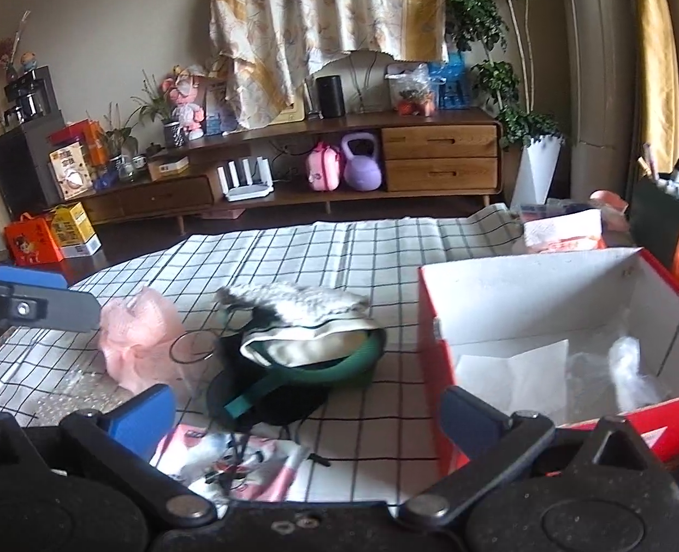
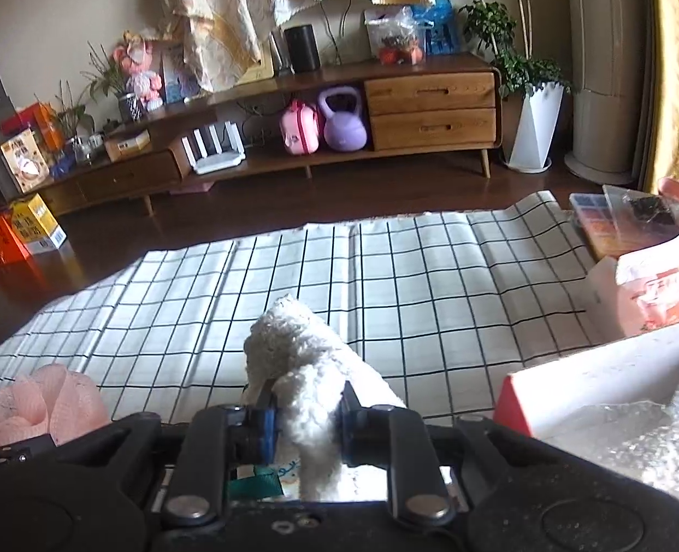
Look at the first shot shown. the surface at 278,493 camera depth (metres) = 0.28
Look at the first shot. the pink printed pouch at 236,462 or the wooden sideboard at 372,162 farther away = wooden sideboard
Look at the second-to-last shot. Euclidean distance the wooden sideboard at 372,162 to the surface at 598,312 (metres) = 1.40
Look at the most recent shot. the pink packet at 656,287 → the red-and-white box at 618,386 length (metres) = 0.11
